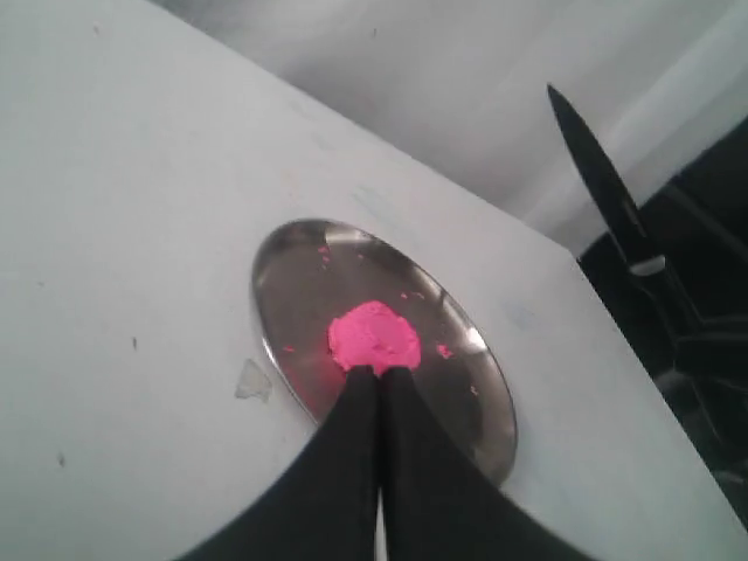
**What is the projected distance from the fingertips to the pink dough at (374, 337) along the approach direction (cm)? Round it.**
Approx. 25 centimeters

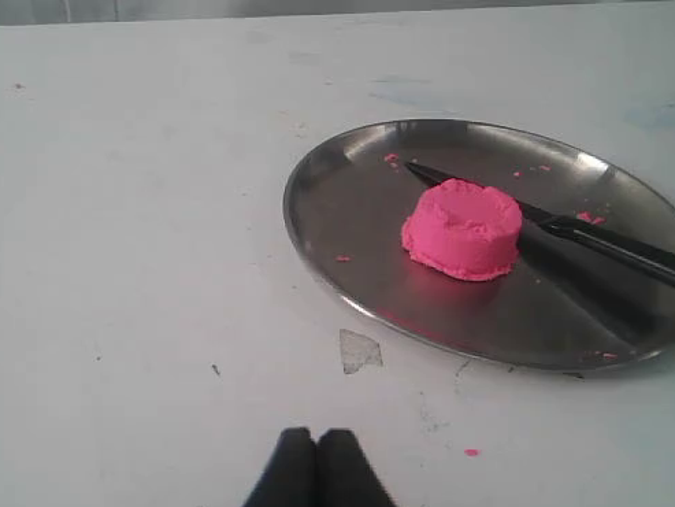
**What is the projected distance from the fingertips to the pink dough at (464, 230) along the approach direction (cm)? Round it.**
Approx. 25 centimeters

